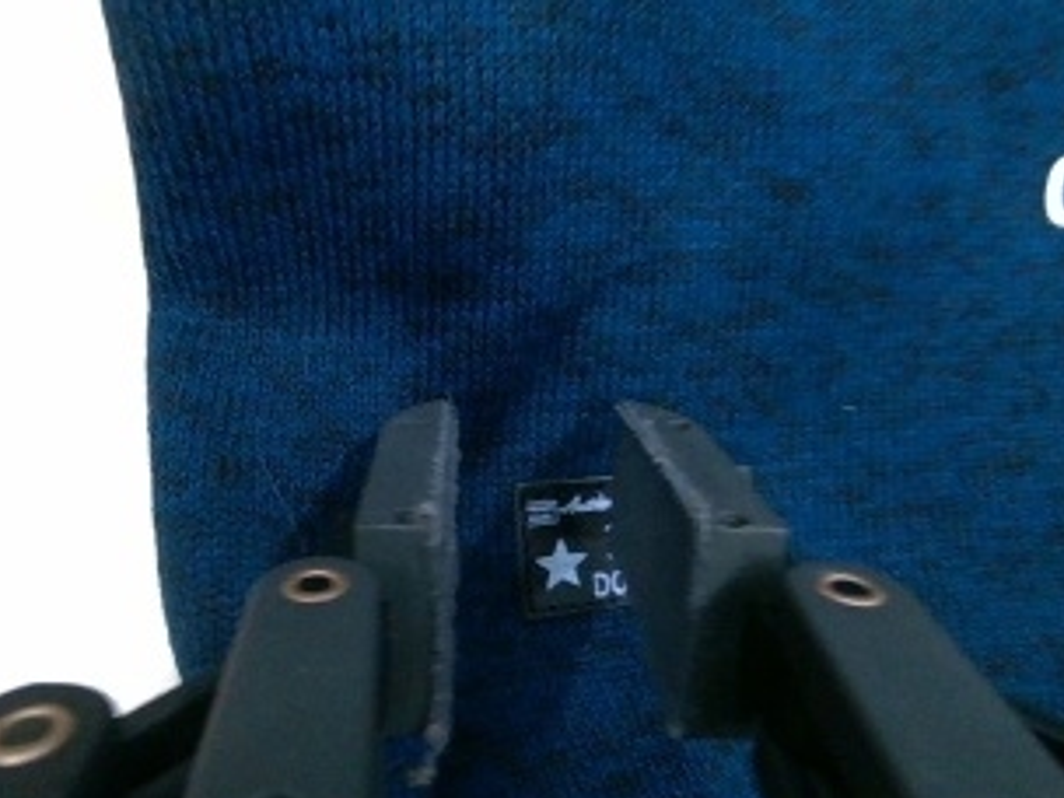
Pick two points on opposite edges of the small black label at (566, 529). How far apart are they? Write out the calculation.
Actual span ≈ 1.9 cm
Edge pixels: (561, 480), (576, 609)
Apparent span = sqrt((576 - 561)^2 + (609 - 480)^2) = 130 px
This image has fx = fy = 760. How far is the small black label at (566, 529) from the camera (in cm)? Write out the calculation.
Distance from the camera = focal length * actual span / apparent span = 760 * 1.9 / 130 = 11.1 cm
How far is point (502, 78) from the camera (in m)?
0.103
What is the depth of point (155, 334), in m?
0.106
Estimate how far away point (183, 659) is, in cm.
10.4
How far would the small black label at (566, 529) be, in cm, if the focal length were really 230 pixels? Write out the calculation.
Distance from the camera = focal length * actual span / apparent span = 230 * 1.9 / 130 = 3.4 cm
